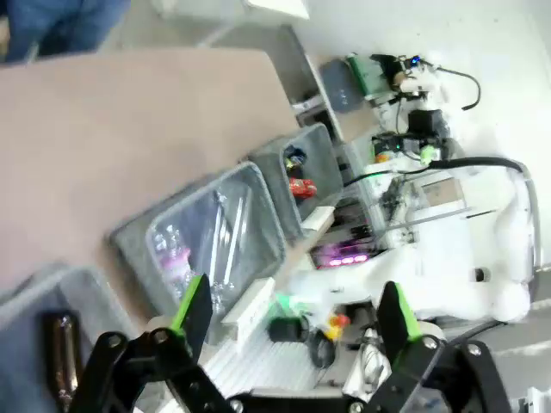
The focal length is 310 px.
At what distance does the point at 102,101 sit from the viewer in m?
0.45

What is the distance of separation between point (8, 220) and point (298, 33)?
3.57m

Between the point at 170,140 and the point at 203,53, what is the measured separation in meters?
0.28

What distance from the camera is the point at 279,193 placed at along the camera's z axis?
680mm

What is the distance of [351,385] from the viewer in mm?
1072

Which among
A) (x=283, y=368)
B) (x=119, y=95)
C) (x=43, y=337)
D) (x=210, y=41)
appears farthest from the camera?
(x=210, y=41)

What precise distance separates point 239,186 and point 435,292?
546 millimetres

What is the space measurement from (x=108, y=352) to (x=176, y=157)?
0.52 meters

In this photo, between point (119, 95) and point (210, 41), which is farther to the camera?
point (210, 41)

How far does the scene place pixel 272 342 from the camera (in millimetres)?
883

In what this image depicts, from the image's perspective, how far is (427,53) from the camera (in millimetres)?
2607

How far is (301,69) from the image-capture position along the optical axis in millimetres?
3304

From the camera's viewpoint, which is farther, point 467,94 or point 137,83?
point 467,94

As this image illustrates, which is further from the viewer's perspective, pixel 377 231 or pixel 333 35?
pixel 333 35

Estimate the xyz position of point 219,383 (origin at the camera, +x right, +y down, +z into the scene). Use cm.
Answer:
(-13.7, 42.5, 68.3)

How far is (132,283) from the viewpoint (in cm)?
44.1

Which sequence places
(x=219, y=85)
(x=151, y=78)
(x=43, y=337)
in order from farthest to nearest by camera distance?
(x=219, y=85) → (x=151, y=78) → (x=43, y=337)

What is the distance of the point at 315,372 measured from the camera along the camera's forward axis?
3.340 feet

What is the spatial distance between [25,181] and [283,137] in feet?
2.02

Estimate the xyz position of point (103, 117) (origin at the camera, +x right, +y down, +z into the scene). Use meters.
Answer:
(-0.287, -0.157, 0.452)

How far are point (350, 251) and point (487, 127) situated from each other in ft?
6.82

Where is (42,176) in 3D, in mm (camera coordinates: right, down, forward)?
(-331, -49, 356)

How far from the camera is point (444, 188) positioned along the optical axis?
2408 mm
